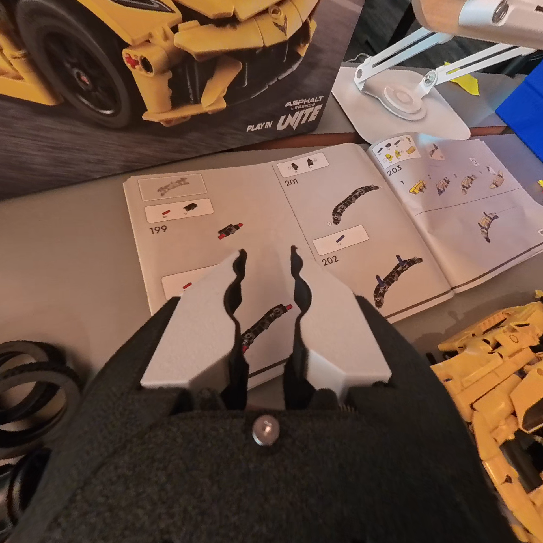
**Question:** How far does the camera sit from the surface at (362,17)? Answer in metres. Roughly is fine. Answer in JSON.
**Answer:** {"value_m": 2.04}

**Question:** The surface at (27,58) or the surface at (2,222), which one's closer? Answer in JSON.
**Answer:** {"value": "surface at (27,58)"}

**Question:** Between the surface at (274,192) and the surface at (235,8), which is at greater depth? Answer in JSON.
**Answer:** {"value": "surface at (274,192)"}

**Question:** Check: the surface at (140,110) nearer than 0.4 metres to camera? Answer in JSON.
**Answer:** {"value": true}

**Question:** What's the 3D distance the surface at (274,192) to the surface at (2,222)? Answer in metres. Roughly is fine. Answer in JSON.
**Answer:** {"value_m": 0.21}

